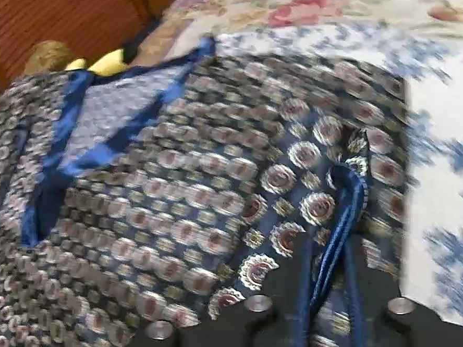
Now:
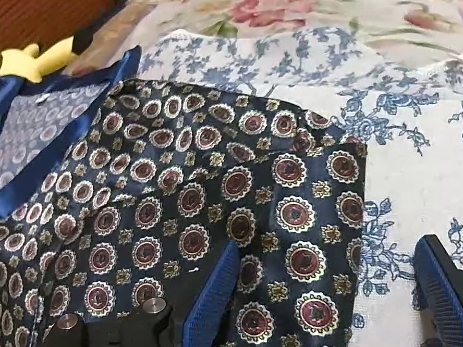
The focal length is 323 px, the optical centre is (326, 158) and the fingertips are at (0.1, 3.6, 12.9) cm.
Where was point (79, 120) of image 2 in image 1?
[168, 89]
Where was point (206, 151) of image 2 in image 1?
[289, 95]
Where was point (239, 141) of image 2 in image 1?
[316, 86]
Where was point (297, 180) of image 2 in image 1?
[365, 115]
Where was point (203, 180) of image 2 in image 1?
[291, 110]
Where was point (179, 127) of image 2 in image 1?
[264, 81]
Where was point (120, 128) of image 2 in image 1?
[212, 87]
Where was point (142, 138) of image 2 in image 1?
[233, 91]
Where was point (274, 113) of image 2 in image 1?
[340, 67]
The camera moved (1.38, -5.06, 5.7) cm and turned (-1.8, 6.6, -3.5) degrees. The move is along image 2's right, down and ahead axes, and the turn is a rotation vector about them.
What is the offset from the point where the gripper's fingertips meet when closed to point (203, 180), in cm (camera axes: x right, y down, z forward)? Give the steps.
Match in image 1: (291, 110)
Lens distortion: small
Corrected for the turn = (291, 110) rotated by (1.8, -6.6, 3.5) degrees = (256, 95)
Shift in y = 95 − 180 = -85 px
Pixels from centre = 95 − 158 = -63 px
Depth = (focal length × move down − pixels from centre × move ahead) ÷ shift = (323 × (-5.06) − (-63) × 5.7) ÷ (-85) = (-1634.38 − (-359.1)) ÷ (-85) = -1275.28 ÷ (-85) = 15.0 cm
Right of the camera ≈ -6.0 cm
Down from the camera ≈ 1.1 cm
From the fingertips = (right, down, depth) − fingertips = (-6.0, 1.1, 15.0) − (0.1, 3.6, 12.9) = (-6.1, -2.5, 2.1) cm
Would closing now pinch that exact spot? no
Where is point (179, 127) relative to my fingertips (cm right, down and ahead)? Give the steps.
Match in image 1: (264, 81)
Lens distortion: large, but it mostly cancels out here
Corrected for the turn = (264, 81) rotated by (1.8, -6.6, 3.5) degrees = (229, 63)
Shift in y = 63 − 127 = -64 px
Pixels from centre = 63 − 158 = -95 px
Depth = (focal length × move down − pixels from centre × move ahead) ÷ shift = (323 × (-5.06) − (-95) × 5.7) ÷ (-64) = (-1634.38 − (-541.5)) ÷ (-64) = -1092.88 ÷ (-64) = 17.1 cm
Right of the camera ≈ -8.4 cm
Down from the camera ≈ -1.8 cm
From the fingertips = (right, down, depth) − fingertips = (-8.4, -1.8, 17.1) − (0.1, 3.6, 12.9) = (-8.5, -5.4, 4.2) cm
Would closing now pinch that exact spot? no
